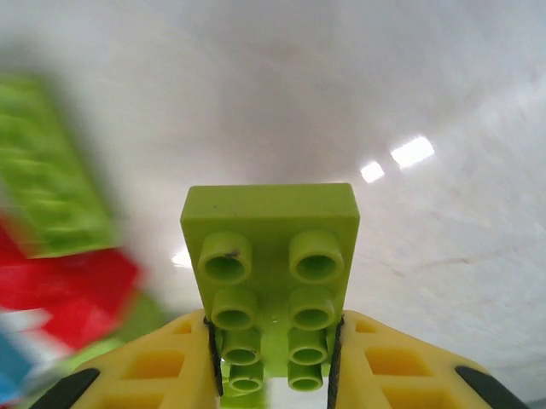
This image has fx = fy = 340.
Compared to the lime brick at [269, 256], how much farther from the lens is the surface at [154, 26]?
a) 0.033 m
b) 0.068 m
a
Quick check: how far is the lime brick at [269, 256] from the surface at [154, 26]?
a) 0.081 m
b) 0.126 m
a
Distance of the surface at [500, 309] from the lens?
a) 0.154 m
b) 0.100 m
c) 0.238 m
d) 0.367 m
a
Measure the straight-line distance from the surface at [276, 68] to the surface at [128, 22].
a) 0.048 m
b) 0.024 m
c) 0.012 m
a
Straight-line distance, the surface at [90, 113] to the surface at [500, 309]?
a) 0.610 m
b) 0.107 m
c) 0.192 m
d) 0.342 m
c
distance camera the surface at [88, 169]
a) 0.125 m
b) 0.059 m
a
Who is nearer to the camera, the surface at [90, 113] or the surface at [509, 289]?
a) the surface at [509, 289]
b) the surface at [90, 113]
b
